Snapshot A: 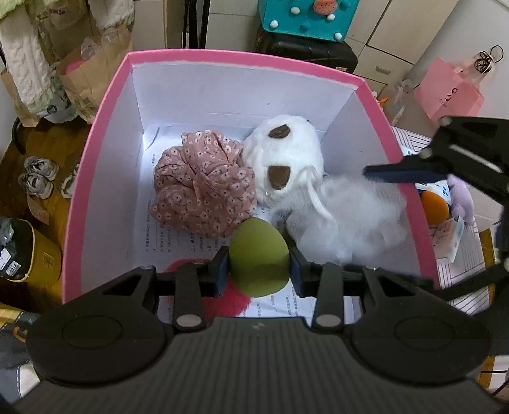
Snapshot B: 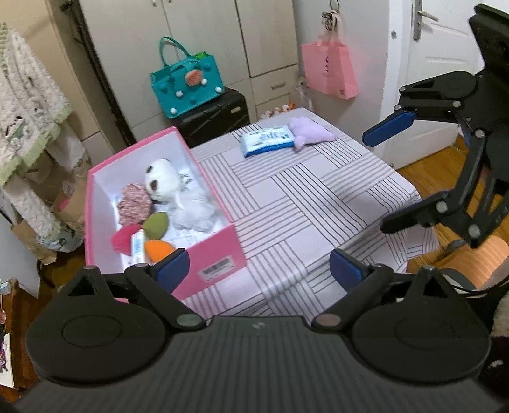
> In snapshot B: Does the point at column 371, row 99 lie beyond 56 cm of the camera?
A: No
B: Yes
B
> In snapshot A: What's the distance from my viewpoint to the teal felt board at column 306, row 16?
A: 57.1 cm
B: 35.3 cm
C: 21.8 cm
A
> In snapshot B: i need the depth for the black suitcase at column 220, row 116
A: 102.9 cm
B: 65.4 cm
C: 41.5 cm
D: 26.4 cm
A
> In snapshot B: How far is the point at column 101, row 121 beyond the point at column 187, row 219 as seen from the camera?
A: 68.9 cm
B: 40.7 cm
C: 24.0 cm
A
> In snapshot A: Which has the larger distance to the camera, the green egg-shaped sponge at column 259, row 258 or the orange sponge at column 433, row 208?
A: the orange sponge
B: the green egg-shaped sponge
A
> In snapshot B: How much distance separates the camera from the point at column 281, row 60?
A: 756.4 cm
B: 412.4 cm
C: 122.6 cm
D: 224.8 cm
C
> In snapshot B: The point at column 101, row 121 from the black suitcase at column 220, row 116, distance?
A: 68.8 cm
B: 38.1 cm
A
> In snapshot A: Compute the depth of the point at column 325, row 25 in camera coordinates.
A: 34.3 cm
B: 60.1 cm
B
